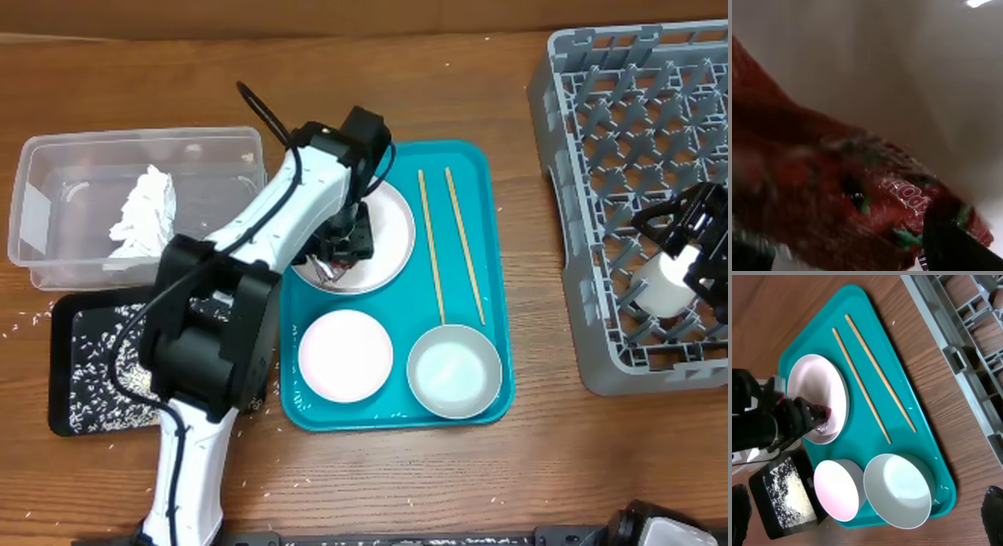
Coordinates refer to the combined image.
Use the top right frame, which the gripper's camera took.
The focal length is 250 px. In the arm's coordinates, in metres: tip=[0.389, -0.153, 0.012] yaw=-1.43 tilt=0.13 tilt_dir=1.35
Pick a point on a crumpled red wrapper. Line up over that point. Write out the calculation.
Crumpled red wrapper: at (859, 187)
Where the gripper would land: (849, 223)
Offset right in the picture ~ 0.003 m
Offset up in the picture ~ 0.016 m
Picture right, in the arm's axes = (cos(yaw), sin(yaw)) = (cos(-1.43), sin(-1.43)) = (0.140, -0.990)
Picture up, in the arm's axes = (-sin(yaw), cos(yaw)) = (0.990, 0.140)
Move = offset right * picture right + offset up * picture up = 0.003 * (0.140, -0.990) + 0.016 * (0.990, 0.140) = (0.016, -0.001) m
New position = tip + move = (0.389, -0.153) + (0.016, -0.001) = (0.405, -0.154) m
Length of the move = sqrt(0.016**2 + (-0.001)**2) = 0.016 m
Lined up already (within 0.02 m)? 0.016 < 0.02, so yes
